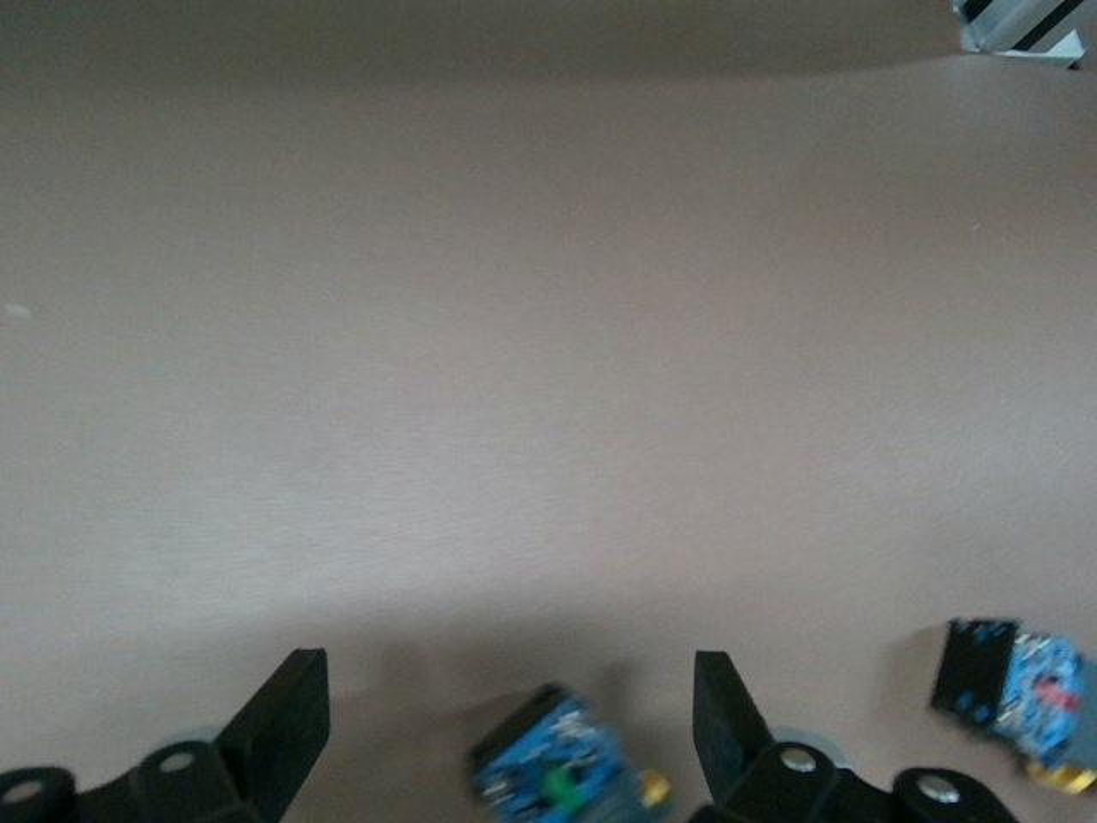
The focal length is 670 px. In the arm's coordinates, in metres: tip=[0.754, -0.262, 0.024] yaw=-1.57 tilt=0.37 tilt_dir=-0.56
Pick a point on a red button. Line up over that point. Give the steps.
Red button: pixel (1056, 695)
Where the gripper would land: (495, 652)
Offset right in the image ~ 0.172 m
Offset up in the image ~ -0.017 m
Image right, in the arm's axes = (cos(yaw), sin(yaw)) = (cos(-1.57), sin(-1.57)) = (0.001, -1.000)
Image up, in the arm's axes = (-sin(yaw), cos(yaw)) = (1.000, 0.001)
Move = offset right * image right + offset up * image up = 0.172 * (0.001, -1.000) + (-0.017) * (1.000, 0.001) = (-0.017, -0.172) m
New position = tip + move = (0.754, -0.262) + (-0.017, -0.172) = (0.737, -0.434) m
Length of the move = sqrt((-0.017)**2 + (-0.172)**2) = 0.173 m
Lined up to begin with (within 0.02 m)? 0.173 >= 0.02, so no
